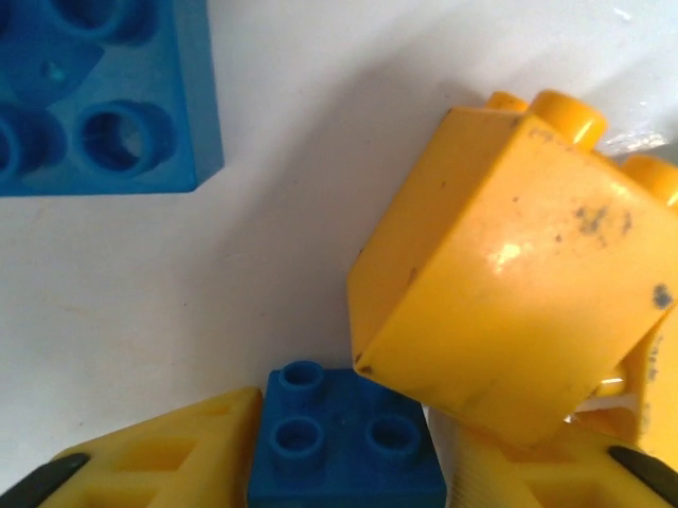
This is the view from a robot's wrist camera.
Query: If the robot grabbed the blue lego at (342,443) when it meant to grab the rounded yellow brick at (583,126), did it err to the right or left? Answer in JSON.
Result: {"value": "left"}
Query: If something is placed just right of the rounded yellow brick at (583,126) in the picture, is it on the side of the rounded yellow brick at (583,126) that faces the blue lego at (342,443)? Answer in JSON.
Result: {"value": "no"}
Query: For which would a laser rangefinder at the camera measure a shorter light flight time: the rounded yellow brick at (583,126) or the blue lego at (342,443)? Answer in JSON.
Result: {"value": "the rounded yellow brick"}
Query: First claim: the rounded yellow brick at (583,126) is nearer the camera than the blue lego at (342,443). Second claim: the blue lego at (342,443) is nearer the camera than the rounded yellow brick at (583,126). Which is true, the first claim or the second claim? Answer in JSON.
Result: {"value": "the first claim"}
